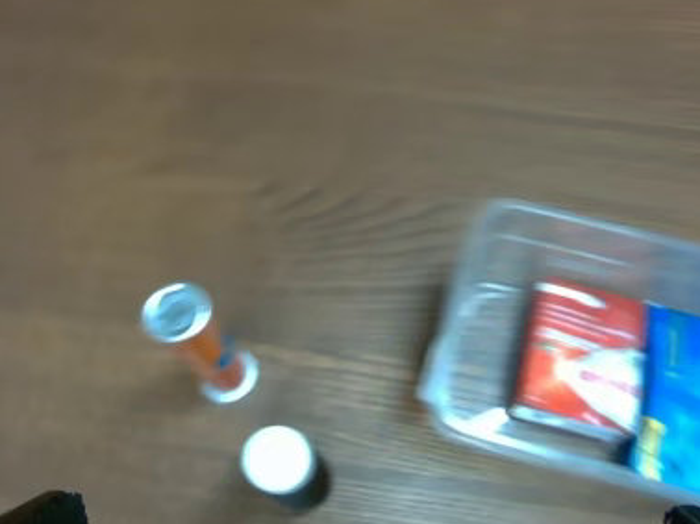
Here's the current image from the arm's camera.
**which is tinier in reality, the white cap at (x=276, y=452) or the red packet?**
The white cap

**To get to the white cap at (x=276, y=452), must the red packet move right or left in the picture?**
Left

